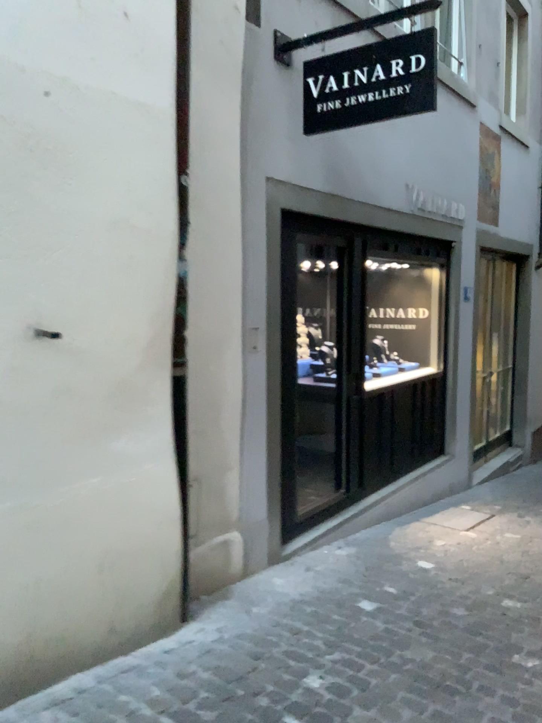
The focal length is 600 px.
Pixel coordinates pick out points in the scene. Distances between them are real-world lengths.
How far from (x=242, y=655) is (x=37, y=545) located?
3.30 feet

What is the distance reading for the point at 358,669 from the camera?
2.47m

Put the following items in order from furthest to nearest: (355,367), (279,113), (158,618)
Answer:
(355,367) → (279,113) → (158,618)

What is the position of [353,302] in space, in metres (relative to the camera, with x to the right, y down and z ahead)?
(0.61, -0.38, 4.46)

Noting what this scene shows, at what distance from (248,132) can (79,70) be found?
1334 millimetres

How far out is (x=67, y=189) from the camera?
6.62 ft

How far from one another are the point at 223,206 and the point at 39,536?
178 centimetres

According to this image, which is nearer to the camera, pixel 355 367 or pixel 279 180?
pixel 279 180

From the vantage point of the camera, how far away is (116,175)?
2.18 m

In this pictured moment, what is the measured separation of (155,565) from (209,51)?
233 cm

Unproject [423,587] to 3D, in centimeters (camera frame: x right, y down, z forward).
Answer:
(87, 133, 344)

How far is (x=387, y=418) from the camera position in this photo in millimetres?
4945

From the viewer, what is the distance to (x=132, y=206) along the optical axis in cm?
225

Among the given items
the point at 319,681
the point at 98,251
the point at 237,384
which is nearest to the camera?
the point at 98,251

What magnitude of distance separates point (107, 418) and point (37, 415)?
0.31 m

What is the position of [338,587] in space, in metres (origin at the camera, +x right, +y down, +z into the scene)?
(0.38, 1.28, 3.31)

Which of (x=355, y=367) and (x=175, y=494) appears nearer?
(x=175, y=494)

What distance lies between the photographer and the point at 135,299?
2.31 meters

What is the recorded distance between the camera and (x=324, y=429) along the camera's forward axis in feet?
16.1

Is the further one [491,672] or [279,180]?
[279,180]

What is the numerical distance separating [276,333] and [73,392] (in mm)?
1656

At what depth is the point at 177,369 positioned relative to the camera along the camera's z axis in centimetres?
263

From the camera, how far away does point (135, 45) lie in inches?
87.6
